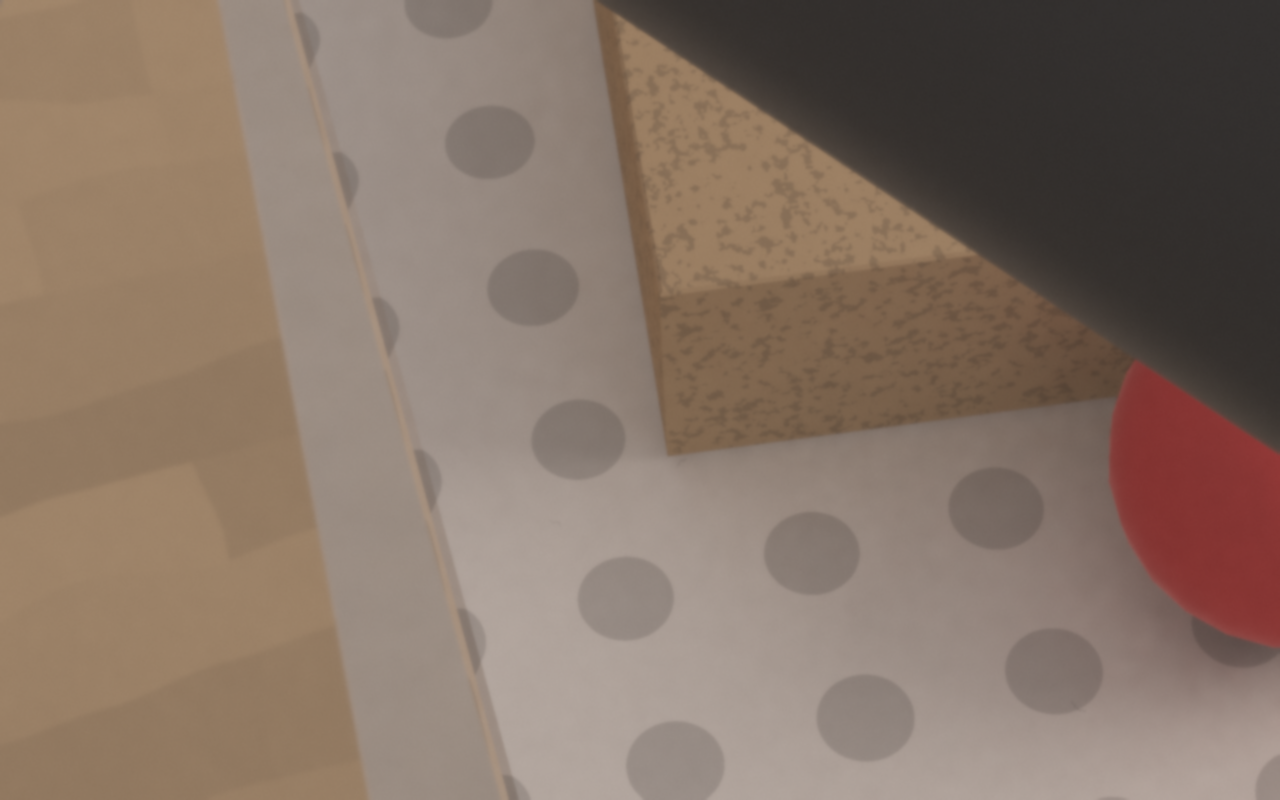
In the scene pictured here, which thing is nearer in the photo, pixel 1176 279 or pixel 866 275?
pixel 1176 279

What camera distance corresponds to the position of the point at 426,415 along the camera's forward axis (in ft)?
3.181

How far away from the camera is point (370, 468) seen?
1.431 m

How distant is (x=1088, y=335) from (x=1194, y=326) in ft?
1.986

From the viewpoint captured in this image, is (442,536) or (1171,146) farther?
(442,536)

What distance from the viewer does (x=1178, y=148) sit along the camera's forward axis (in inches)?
13.07

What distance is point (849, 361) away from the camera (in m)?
0.938

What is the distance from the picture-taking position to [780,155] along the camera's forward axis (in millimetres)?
923

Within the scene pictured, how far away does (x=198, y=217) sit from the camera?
2.041 meters

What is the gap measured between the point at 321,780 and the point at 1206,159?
1573 mm

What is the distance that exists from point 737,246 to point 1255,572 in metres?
0.129

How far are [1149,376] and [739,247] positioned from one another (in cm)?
9.0

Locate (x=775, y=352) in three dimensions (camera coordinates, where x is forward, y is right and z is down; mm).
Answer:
(930, 29, -10)

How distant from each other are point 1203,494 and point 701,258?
0.117 metres

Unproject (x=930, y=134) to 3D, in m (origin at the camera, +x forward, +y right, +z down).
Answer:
(0.359, 0.024, -0.022)

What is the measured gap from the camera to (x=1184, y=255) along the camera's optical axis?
336 millimetres

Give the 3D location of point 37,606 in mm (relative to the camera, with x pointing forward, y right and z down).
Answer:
(1932, -270, 93)

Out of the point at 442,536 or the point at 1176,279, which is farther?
the point at 442,536

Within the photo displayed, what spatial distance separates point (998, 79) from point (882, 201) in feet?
1.868

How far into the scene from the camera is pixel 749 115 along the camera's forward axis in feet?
3.047

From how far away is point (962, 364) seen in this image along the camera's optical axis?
37.21 inches
